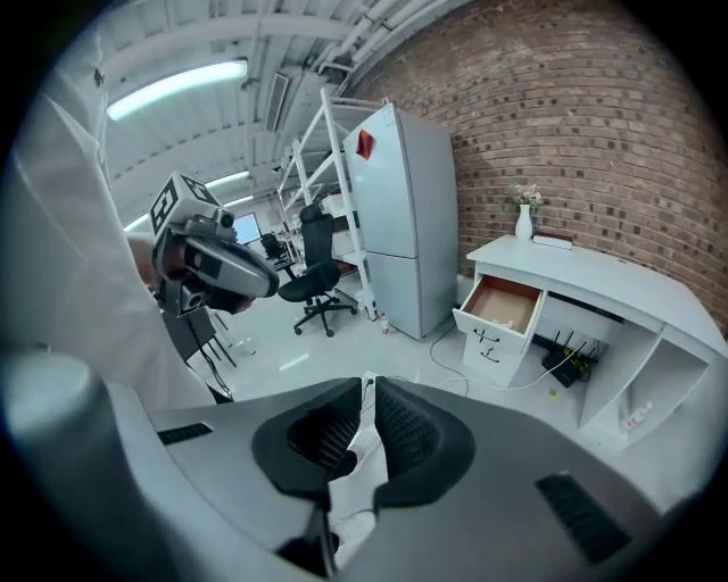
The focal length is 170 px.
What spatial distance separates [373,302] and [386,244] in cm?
74.1

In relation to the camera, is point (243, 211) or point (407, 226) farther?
point (243, 211)

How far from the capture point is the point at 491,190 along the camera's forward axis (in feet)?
3.353

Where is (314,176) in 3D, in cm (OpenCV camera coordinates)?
(-56.0, -129.6, 172.1)

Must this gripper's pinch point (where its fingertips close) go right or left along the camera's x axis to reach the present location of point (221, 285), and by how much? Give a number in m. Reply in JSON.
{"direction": "left", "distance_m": 0.135}

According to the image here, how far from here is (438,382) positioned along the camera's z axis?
3.515 feet

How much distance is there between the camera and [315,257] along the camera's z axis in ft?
6.340

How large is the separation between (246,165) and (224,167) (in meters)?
0.651

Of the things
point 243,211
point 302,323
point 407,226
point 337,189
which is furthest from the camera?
point 243,211

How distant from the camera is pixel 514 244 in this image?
83.9cm

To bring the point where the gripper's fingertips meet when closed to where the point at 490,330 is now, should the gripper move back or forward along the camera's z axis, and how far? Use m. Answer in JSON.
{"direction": "forward", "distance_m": 0.521}

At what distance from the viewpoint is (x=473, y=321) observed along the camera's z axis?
2.247 feet

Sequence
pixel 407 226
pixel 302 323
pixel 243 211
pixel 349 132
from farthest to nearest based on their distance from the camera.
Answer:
pixel 243 211, pixel 302 323, pixel 349 132, pixel 407 226

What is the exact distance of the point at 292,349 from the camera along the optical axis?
168.1cm

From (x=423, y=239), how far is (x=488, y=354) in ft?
2.796

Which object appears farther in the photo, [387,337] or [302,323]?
[302,323]

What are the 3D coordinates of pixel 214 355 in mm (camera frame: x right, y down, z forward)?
(-1979, 861, 1790)

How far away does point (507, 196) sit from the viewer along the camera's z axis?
944 millimetres

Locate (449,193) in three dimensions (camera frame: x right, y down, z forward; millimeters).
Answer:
(664, -747, 1152)

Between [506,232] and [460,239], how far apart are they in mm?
431

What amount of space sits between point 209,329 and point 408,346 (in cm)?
188.6

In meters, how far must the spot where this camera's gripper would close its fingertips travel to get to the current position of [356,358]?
1.436

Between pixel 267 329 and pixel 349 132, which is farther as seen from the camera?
pixel 267 329

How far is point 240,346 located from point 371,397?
1.811m

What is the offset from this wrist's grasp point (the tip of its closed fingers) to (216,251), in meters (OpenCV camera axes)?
(-0.139, -0.091, 0.033)

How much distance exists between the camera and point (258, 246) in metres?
5.763

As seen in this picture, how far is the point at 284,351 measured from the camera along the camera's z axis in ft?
5.457
